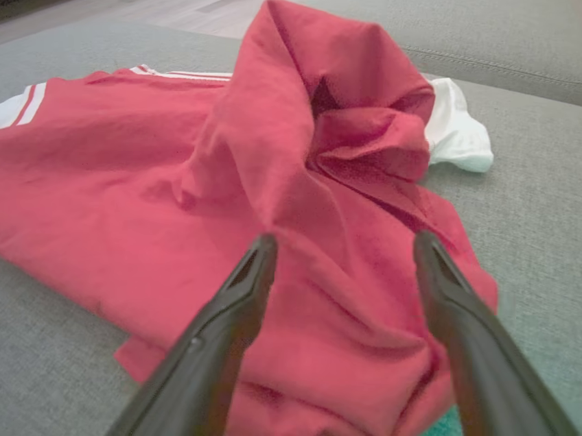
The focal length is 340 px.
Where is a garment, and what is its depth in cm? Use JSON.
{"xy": [122, 193], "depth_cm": 17.9}
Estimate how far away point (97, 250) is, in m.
0.147
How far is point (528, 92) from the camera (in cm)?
44.8
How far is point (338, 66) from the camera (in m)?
0.144
